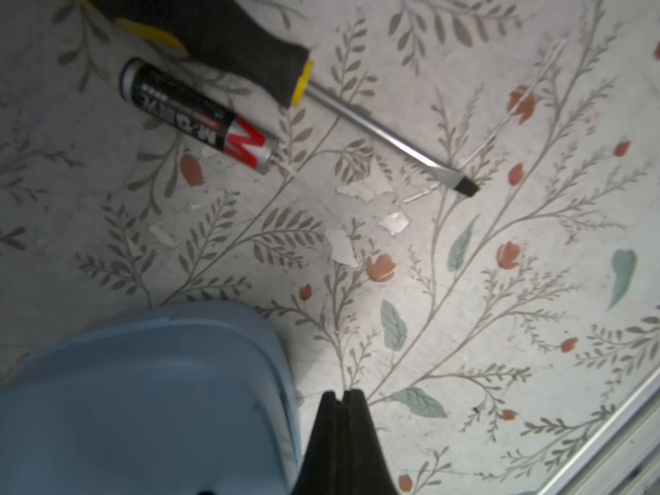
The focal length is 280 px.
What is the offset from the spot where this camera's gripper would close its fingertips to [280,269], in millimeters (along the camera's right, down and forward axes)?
(-22, -42, 15)

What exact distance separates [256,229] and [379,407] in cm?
9.3

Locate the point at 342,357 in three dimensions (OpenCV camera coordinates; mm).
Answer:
(6, 44, 120)

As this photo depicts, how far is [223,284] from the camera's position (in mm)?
109

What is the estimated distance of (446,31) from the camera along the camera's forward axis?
3.78 inches

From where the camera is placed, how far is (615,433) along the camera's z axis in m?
0.143

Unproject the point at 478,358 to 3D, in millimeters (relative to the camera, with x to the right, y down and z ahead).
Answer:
(69, 48, 126)

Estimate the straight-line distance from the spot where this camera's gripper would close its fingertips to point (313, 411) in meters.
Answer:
0.036

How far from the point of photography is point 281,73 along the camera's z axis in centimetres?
8.1

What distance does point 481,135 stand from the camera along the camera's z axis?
0.104m

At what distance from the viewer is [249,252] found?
0.353 ft

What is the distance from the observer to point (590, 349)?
13.0 cm

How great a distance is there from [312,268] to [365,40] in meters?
0.078

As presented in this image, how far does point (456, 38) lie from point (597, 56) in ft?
0.185

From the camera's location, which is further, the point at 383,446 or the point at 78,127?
the point at 383,446

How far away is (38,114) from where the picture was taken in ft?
0.304

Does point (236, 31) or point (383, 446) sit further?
point (383, 446)

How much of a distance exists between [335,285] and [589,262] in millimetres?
114

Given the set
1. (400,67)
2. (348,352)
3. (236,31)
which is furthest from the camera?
(348,352)

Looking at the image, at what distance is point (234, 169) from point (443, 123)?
78mm

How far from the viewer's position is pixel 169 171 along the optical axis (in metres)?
0.099

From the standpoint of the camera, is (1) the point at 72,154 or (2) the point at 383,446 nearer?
(1) the point at 72,154

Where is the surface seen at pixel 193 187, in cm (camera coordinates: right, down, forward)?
(-4.9, -2.0, 10.1)

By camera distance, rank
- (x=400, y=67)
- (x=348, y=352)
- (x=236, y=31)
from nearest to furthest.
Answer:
(x=236, y=31)
(x=400, y=67)
(x=348, y=352)

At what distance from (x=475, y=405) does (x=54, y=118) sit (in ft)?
0.653

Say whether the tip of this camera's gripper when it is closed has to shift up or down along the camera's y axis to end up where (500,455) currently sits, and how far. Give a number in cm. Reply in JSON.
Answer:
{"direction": "down", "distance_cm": 5.0}

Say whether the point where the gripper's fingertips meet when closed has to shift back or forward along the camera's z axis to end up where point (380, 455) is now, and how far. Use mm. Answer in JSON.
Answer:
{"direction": "back", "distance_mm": 28}
